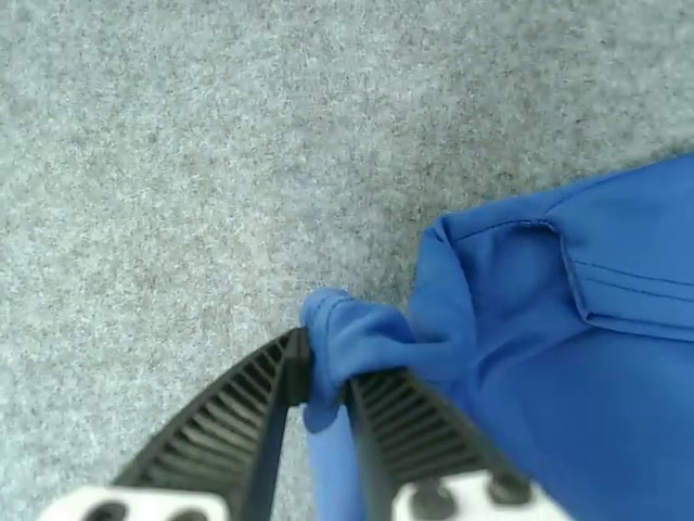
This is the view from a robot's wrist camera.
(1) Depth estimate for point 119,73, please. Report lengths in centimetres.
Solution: About 23.0 centimetres.
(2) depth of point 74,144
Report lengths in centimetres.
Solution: That's 23.1 centimetres.
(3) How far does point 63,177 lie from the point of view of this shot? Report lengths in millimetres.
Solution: 231 millimetres, roughly.
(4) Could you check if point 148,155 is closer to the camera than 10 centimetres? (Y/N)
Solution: N.
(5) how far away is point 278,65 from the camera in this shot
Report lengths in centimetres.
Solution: It's 22.1 centimetres away.
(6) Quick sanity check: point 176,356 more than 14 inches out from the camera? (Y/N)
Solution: N.
